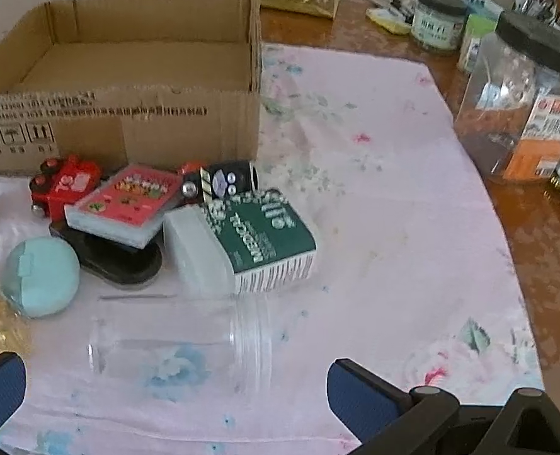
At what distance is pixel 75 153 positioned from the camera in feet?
1.076

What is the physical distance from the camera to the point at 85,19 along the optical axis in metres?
0.474

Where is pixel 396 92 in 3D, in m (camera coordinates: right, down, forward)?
(0.134, -0.148, 0.497)

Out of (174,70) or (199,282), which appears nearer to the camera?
(199,282)

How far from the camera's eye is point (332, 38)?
0.585m

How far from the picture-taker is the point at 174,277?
290mm

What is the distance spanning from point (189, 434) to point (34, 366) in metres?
0.099

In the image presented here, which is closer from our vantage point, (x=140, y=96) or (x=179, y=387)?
(x=179, y=387)

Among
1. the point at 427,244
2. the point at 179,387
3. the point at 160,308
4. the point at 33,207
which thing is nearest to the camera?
the point at 179,387

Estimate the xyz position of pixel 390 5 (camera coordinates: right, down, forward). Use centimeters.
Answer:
(19.4, -35.6, 69.2)

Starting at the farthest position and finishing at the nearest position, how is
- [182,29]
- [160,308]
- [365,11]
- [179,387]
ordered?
[365,11]
[182,29]
[160,308]
[179,387]

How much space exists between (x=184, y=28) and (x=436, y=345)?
1.393 feet

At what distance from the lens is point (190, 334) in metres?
0.263

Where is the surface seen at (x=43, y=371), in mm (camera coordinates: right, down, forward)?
(-131, 82, 231)

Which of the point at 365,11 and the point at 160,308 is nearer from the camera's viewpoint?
the point at 160,308

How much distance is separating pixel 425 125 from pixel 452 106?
0.243ft

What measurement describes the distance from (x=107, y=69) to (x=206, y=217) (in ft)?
0.891

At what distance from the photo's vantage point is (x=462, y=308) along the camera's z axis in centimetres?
30.3

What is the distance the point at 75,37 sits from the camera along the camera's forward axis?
1.596 ft

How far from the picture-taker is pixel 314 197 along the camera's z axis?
35.8 cm

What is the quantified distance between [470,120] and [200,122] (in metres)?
0.272

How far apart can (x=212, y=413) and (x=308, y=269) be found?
0.103 m

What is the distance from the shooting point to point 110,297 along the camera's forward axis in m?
0.271
